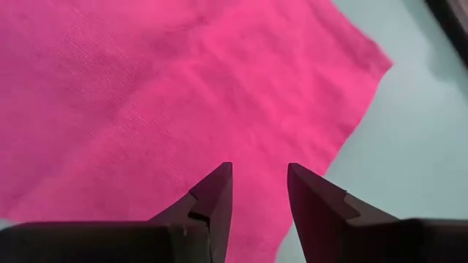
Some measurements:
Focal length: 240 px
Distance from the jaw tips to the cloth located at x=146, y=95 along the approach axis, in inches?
1.0 inches.
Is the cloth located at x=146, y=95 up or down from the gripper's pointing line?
You'd move up.
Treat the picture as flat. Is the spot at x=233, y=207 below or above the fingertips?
The spot at x=233, y=207 appears below the fingertips in the picture.
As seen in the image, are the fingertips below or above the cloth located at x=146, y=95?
The fingertips appear below the cloth located at x=146, y=95 in the image.
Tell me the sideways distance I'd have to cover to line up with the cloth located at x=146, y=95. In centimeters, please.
Just about 5.7 centimeters to the left.
